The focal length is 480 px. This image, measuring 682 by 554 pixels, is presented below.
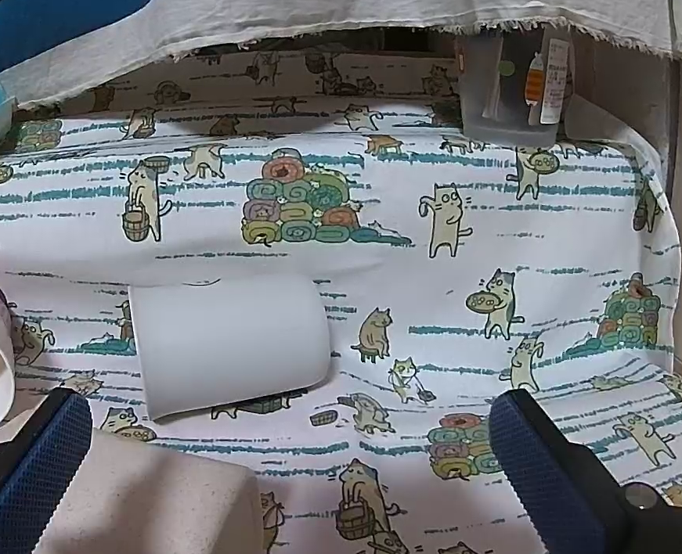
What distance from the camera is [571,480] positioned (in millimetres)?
74

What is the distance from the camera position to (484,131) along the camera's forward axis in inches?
12.49

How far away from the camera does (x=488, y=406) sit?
0.314 metres

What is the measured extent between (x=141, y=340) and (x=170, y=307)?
0.085 ft

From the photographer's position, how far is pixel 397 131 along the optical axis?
354mm

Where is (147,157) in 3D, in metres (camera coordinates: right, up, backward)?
(-0.126, 0.078, -0.289)

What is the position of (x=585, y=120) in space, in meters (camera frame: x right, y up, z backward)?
(0.212, 0.129, -0.357)

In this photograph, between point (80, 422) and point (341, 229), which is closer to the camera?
point (80, 422)

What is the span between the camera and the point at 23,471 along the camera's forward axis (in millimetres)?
70

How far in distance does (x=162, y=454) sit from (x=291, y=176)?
19.5cm

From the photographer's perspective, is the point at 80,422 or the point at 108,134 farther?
the point at 108,134

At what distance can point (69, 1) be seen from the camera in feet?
0.922

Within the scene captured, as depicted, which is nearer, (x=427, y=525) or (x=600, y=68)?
(x=427, y=525)

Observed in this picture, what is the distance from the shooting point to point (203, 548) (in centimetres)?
12.1

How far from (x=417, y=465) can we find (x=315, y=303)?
0.363 feet

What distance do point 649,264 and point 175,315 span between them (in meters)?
0.371

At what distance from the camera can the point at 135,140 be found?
345 mm
